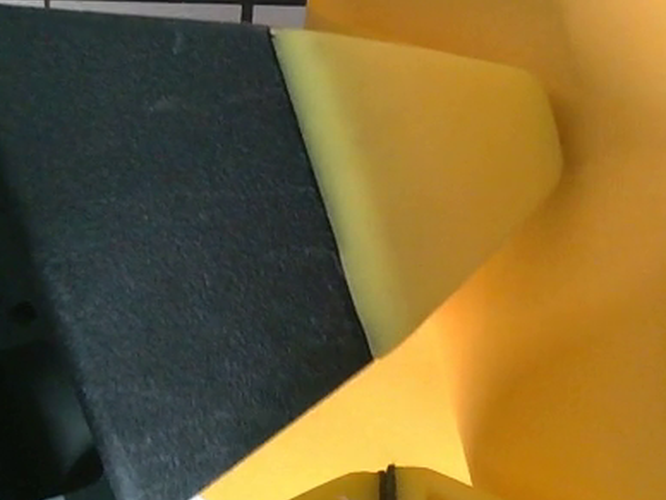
depth of the spot at pixel 342,251 = 7.0 centimeters
sensor-to-paper located at 649,320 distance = 8.9 centimeters
the spot at pixel 436,475 distance to camera = 8.5 centimeters
the spot at pixel 474,43 distance from viewpoint = 10.3 centimeters
depth to the spot at pixel 96,493 = 8.2 centimeters
range the spot at pixel 224,306 to the paper located at 649,320 = 5.7 centimeters
